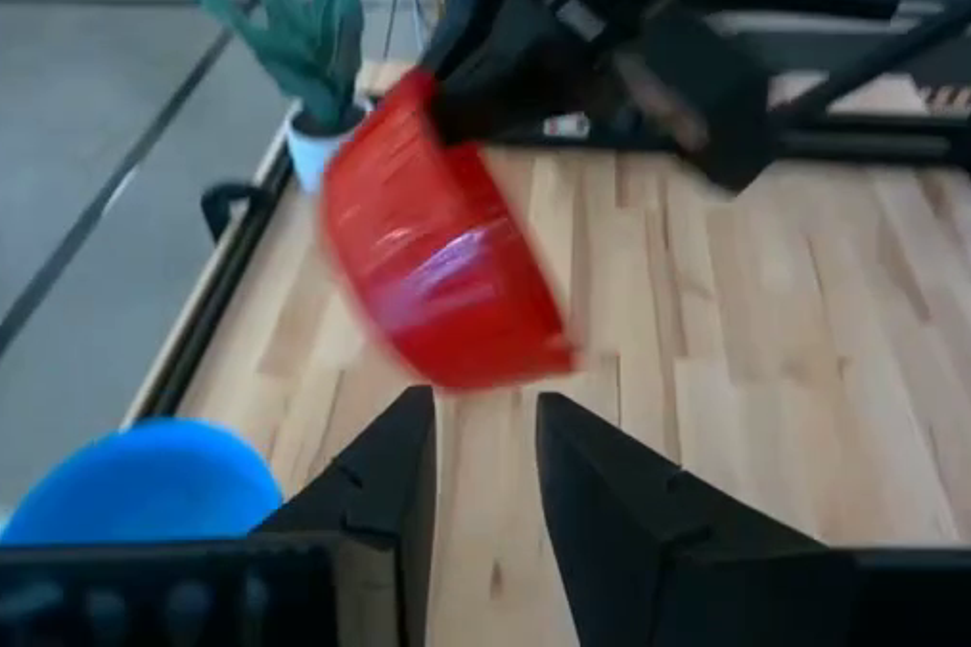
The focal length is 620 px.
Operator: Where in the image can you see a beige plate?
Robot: beige plate not visible
